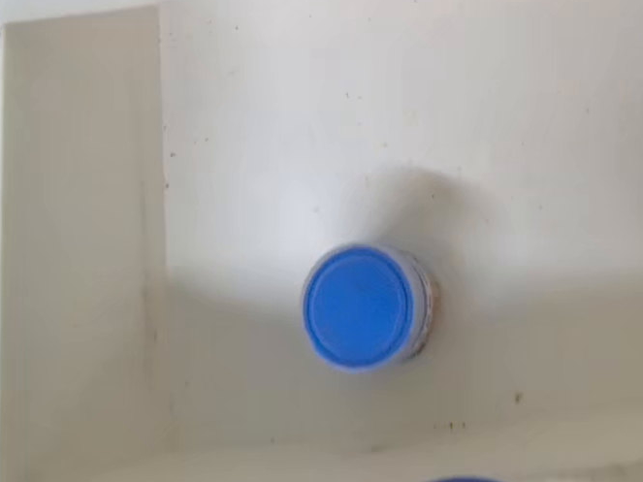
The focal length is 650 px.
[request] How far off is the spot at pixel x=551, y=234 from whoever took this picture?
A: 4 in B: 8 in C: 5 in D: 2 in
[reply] B
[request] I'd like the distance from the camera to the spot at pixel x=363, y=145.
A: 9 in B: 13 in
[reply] A
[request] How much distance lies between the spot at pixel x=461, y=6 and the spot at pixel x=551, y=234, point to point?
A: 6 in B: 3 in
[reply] B
